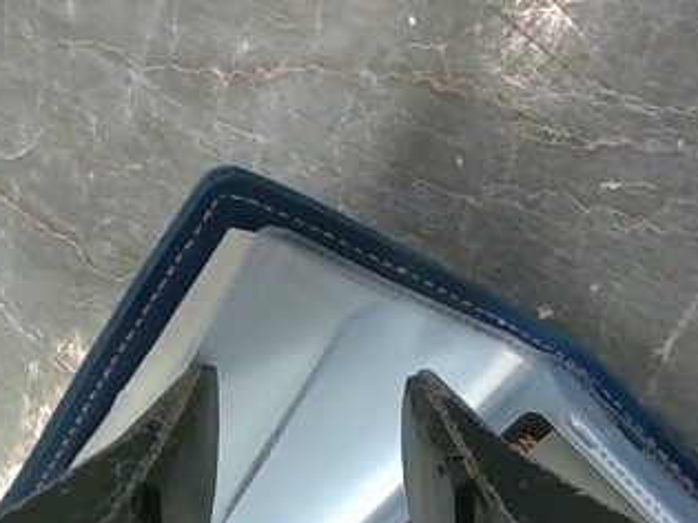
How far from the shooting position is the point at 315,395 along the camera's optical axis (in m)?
0.16

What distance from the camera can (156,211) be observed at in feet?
0.69

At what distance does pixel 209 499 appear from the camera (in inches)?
5.36

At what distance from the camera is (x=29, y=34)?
218mm

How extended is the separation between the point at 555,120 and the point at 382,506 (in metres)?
0.09

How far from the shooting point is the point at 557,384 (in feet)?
0.52

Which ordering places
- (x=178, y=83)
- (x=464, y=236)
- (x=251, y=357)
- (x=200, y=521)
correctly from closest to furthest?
(x=200, y=521)
(x=251, y=357)
(x=464, y=236)
(x=178, y=83)

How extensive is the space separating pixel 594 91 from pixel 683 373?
0.177 ft

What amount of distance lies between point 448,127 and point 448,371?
48 millimetres

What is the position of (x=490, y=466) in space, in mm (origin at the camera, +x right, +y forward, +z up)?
(16, 100, -24)

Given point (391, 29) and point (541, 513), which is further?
point (391, 29)

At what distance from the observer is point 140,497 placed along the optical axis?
0.295 feet

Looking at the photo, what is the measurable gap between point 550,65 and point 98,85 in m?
0.11

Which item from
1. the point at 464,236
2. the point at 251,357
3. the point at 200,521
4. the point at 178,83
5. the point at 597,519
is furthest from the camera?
the point at 178,83

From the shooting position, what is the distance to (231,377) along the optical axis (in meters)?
0.15

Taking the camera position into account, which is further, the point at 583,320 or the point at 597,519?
the point at 583,320

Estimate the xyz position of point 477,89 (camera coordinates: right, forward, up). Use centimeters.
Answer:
(2.5, 16.9, 3.3)

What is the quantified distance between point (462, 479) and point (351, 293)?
0.187 ft

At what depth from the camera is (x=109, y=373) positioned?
0.15 metres

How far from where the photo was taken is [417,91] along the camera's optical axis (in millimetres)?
175

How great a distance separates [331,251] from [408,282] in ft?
0.06

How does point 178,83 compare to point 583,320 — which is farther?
point 178,83

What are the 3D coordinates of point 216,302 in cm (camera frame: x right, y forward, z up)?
(-2.1, 13.8, -0.7)
